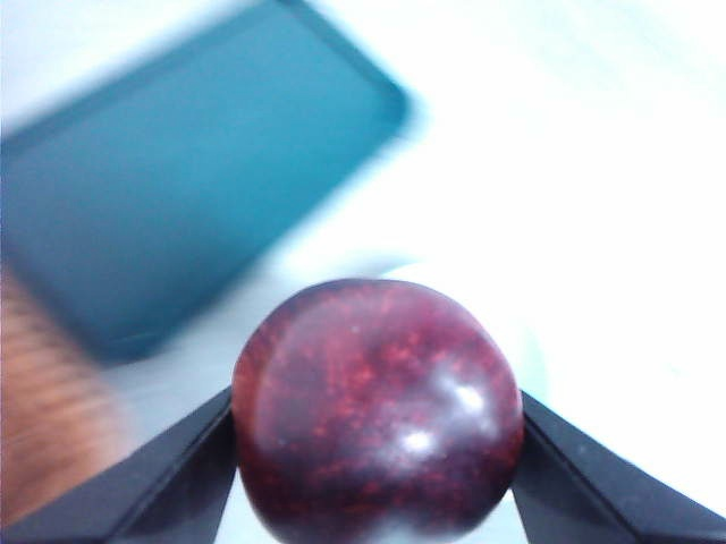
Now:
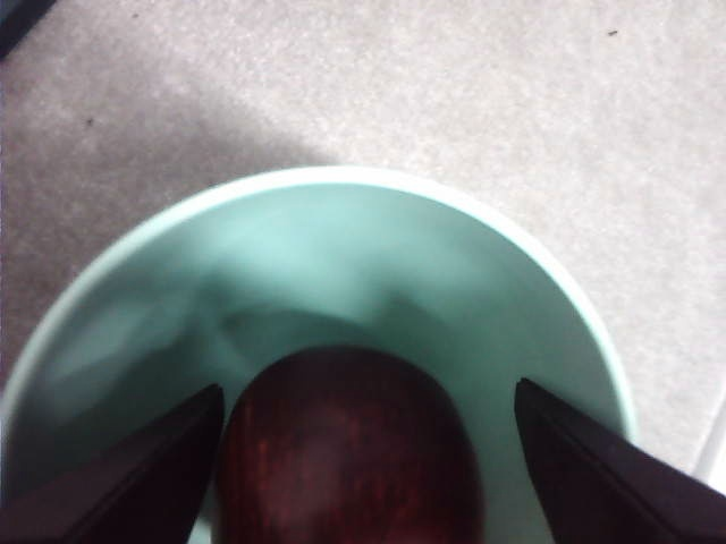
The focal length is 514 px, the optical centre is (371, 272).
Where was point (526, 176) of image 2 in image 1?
[526, 298]
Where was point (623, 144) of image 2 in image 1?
[579, 289]
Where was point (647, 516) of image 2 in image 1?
on the gripper
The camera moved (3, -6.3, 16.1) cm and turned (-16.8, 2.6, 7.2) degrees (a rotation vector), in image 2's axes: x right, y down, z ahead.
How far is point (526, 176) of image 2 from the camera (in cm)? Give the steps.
Match in image 1: (526, 298)
Lens distortion: small
Corrected for the turn = (526, 298) rotated by (16.8, -2.6, -7.2) degrees = (498, 127)
Parallax in y = 127 - 176 = -49 px
Pixels from centre = 127 - 272 = -145 px
Depth = (focal length * move down - pixels from centre * move ahead) / parallax = (514 * (-6.3) - (-145) * 16.1) / (-49) = (-3238.2 - (-2334.5)) / (-49) = -903.7 / (-49) = 18.4 cm
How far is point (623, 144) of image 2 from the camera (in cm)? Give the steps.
Match in image 1: (579, 289)
Lens distortion: small
Corrected for the turn = (579, 289) rotated by (16.8, -2.6, -7.2) degrees = (551, 111)
Parallax in x = 551 - 623 = -72 px
Pixels from centre = 551 - 371 = 180 px
Depth = (focal length * move right - pixels from centre * move ahead) / parallax = (514 * 3 - 180 * 16.1) / (-72) = (1542 - 2898) / (-72) = -1356 / (-72) = 18.8 cm
